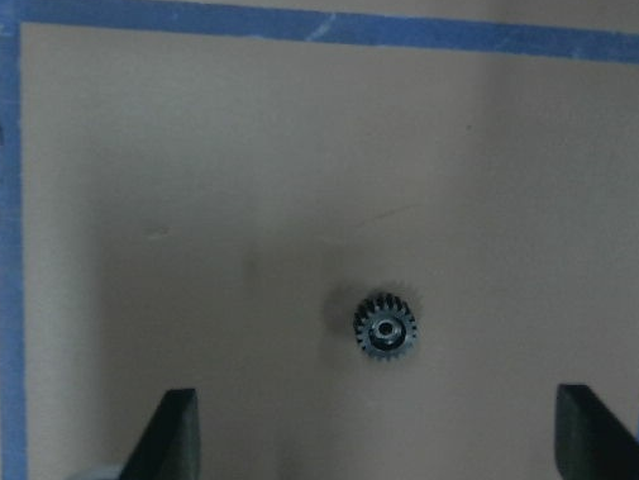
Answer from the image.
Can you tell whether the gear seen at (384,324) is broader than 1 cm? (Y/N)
Y.
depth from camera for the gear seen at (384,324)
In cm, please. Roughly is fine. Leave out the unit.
21
